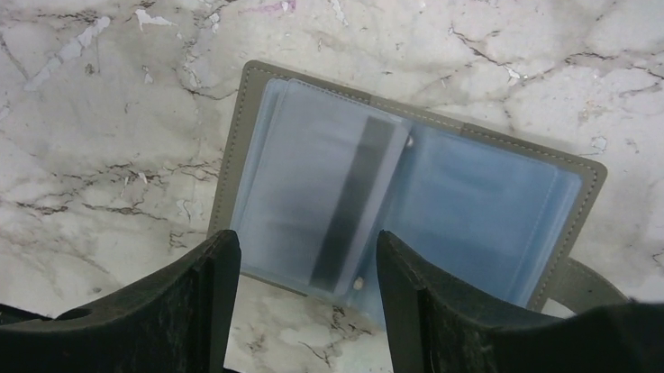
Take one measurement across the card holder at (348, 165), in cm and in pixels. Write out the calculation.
True size ≈ 16.8 cm
Edges: (224, 163), (566, 266)
Size in pixels = √((566 − 224)² + (266 − 163)²) = 357 px
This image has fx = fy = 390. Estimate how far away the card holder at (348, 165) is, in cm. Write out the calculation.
Distance from the camera = focal length × true size / size in pixels = 390 × 16.8 / 357 = 18.4 cm
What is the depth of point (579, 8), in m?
0.158
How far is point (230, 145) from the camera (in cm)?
18.9
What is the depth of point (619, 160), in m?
0.169
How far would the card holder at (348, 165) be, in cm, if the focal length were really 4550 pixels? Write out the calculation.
Distance from the camera = focal length × true size / size in pixels = 4550 × 16.8 / 357 = 214.1 cm
